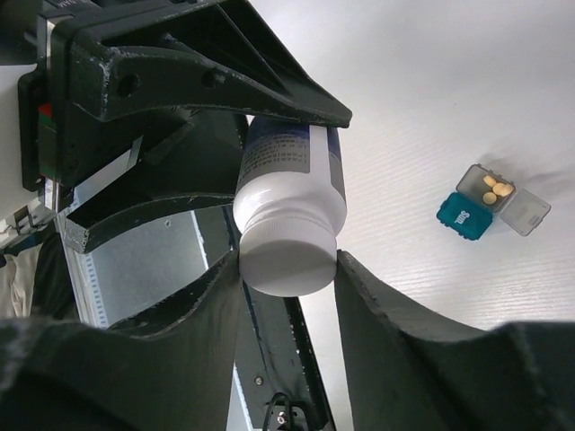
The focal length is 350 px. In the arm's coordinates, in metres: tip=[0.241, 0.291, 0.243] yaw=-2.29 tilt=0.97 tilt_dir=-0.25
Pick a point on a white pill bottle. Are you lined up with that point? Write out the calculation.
White pill bottle: at (290, 208)
Spot straight below the gripper: (288, 257)
Error right in the picture ~ 0.007 m
Error up in the picture ~ 0.021 m
Picture right, in the arm's axes = (cos(yaw), sin(yaw)) = (cos(-2.29), sin(-2.29)) = (-0.659, -0.752)
Picture up, in the arm's axes = (-sin(yaw), cos(yaw)) = (0.752, -0.659)
Move = error right * picture right + error up * picture up = 0.007 * (-0.659, -0.752) + 0.021 * (0.752, -0.659) = (0.011, -0.019) m
Goal = tip + move = (0.241, 0.291) + (0.011, -0.019) = (0.252, 0.272) m
Length of the move = sqrt(0.011**2 + (-0.019)**2) = 0.022 m
Lined up (within 0.02 m)? 0.022 >= 0.02, so no
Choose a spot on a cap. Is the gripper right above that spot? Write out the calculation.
Cap: at (288, 255)
Spot straight below the gripper: (288, 257)
Error right in the picture ~ 0.010 m
Error up in the picture ~ 0.004 m
Picture right, in the arm's axes = (cos(yaw), sin(yaw)) = (cos(-2.29), sin(-2.29)) = (-0.659, -0.752)
Picture up, in the arm's axes = (-sin(yaw), cos(yaw)) = (0.752, -0.659)
Move = error right * picture right + error up * picture up = 0.010 * (-0.659, -0.752) + 0.004 * (0.752, -0.659) = (-0.004, -0.010) m
Goal = tip + move = (0.241, 0.291) + (-0.004, -0.010) = (0.237, 0.281) m
Length of the move = sqrt((-0.004)**2 + (-0.010)**2) = 0.011 m
Lined up (within 0.02 m)? 0.011 < 0.02, so yes
